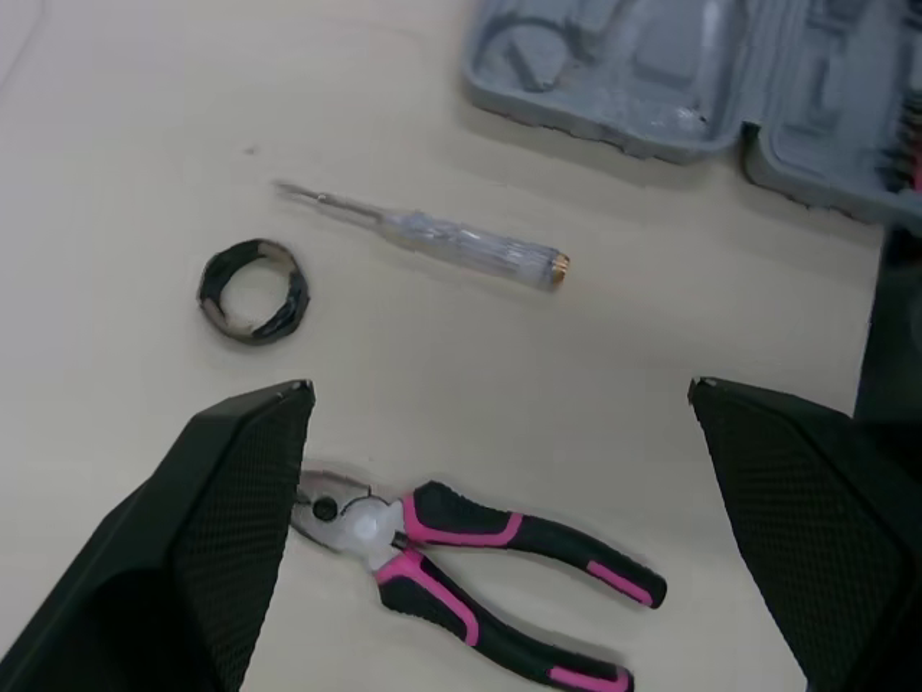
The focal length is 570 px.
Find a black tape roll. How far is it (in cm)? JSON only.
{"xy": [245, 253], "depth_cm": 24.2}
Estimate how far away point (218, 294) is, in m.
0.24
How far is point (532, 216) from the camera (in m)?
0.24
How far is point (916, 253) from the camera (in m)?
0.23
